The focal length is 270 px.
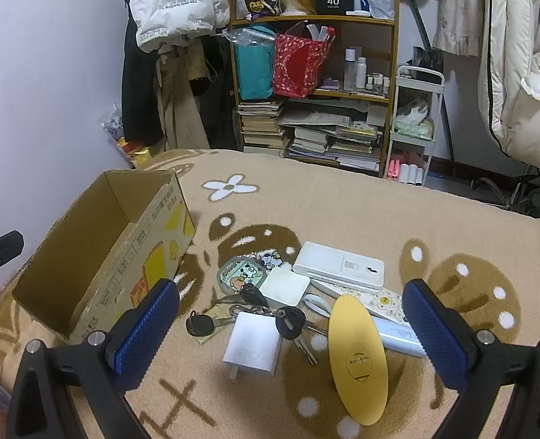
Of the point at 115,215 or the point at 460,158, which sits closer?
the point at 115,215

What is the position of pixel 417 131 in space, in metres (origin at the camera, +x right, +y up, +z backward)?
(0.587, 0.347, -0.896)

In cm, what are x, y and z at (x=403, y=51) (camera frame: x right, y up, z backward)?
(60.2, 77.2, -92.4)

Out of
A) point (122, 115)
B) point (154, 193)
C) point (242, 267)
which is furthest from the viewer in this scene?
point (122, 115)

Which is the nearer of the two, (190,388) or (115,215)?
(190,388)

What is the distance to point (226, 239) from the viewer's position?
388 mm

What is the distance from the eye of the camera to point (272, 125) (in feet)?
3.699

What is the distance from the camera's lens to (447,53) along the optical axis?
0.834m

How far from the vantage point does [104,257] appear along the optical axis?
1.189 ft

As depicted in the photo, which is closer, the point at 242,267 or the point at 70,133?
the point at 242,267

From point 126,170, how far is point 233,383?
0.312m

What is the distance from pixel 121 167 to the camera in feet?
4.185

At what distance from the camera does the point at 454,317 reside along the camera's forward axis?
0.068 meters

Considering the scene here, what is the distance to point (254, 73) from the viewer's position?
0.959 metres

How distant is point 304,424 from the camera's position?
197 mm

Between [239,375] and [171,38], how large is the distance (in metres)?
1.055

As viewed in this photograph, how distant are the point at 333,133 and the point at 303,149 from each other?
161 mm

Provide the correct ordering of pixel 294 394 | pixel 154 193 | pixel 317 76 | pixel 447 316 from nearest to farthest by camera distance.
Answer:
pixel 447 316
pixel 294 394
pixel 154 193
pixel 317 76

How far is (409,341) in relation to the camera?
8.83 inches

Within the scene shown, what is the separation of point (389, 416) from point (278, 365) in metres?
0.128

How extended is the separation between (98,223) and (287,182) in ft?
1.120

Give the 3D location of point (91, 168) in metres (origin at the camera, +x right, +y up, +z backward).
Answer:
(-0.906, 0.237, -1.102)

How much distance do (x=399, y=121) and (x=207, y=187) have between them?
0.843 metres
